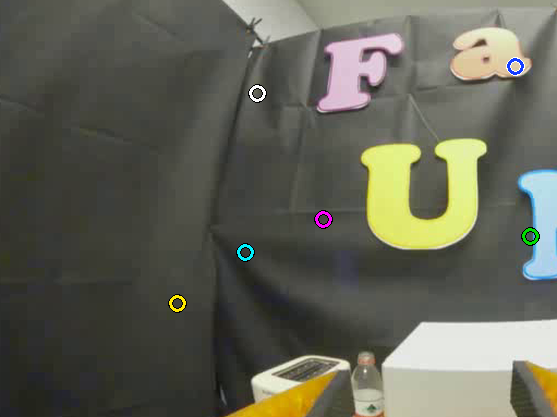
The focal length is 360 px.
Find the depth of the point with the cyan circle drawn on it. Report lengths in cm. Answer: 106.5cm
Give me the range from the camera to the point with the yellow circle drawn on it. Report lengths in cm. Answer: 96.5cm
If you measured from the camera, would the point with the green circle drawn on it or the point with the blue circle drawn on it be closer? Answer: the point with the green circle drawn on it
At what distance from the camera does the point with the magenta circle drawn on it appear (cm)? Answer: 97.7cm
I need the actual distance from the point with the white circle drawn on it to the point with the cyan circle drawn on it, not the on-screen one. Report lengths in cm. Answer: 65.2cm
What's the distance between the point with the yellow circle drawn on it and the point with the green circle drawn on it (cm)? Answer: 98.8cm
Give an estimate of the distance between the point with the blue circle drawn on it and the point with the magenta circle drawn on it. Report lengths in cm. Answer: 79.5cm
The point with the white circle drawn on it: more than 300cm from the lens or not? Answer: no
